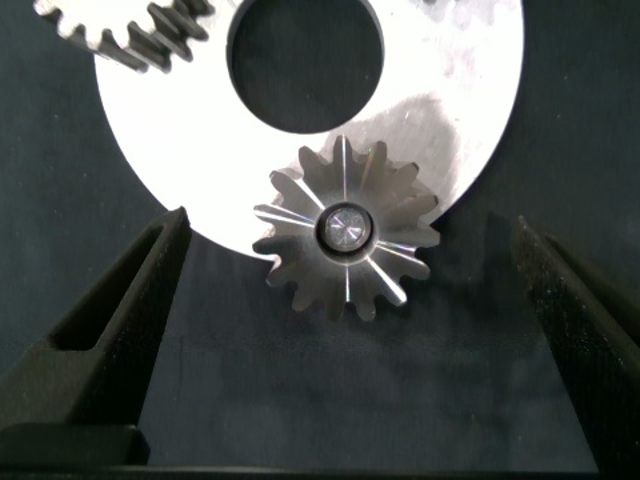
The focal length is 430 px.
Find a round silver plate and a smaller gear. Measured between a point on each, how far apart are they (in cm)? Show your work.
Round silver plate: at (203, 152), depth ≈ 14.8 cm
Smaller gear: at (130, 31), depth ≈ 11.4 cm
Gap across the image ≈ 2.8 cm
Depth gap = 14.8 - 11.4 = 3.4 cm
Distance = √(gap across the image² + depth gap²) = √(2.8² + 3.4²) = 4.4 cm
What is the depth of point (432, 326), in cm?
16.0
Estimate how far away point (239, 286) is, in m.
0.16
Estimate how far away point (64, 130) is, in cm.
15.3
